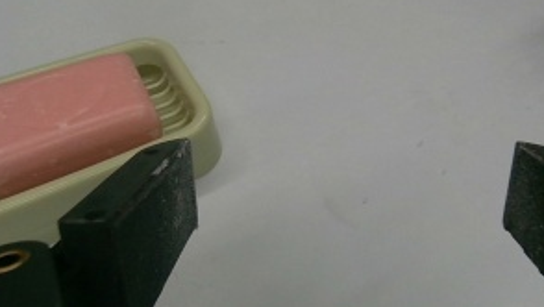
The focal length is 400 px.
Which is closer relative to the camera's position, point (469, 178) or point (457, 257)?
point (457, 257)

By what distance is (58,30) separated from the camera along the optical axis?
29.0 centimetres

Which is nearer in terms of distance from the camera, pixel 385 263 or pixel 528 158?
pixel 528 158

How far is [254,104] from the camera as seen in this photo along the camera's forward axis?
250 millimetres

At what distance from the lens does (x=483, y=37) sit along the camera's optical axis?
293mm

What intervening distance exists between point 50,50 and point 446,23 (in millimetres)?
288

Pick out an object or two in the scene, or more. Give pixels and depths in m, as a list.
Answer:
- cream soap dish (202, 115): 0.202 m

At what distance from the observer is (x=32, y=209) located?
17.9 cm

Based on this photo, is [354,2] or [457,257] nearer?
[457,257]

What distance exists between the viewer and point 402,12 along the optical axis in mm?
310

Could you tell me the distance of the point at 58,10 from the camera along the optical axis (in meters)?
0.305

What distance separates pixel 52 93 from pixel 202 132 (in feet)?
0.228

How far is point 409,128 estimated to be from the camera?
0.239 meters

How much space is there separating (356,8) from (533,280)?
22.8 centimetres

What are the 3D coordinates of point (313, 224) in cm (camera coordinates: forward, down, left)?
(20.2, 3.6, -2.1)

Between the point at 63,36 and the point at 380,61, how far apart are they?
219mm

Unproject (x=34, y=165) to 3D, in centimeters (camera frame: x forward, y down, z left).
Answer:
(18.0, 0.5, 10.0)

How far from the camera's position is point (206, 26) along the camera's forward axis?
29.5 centimetres
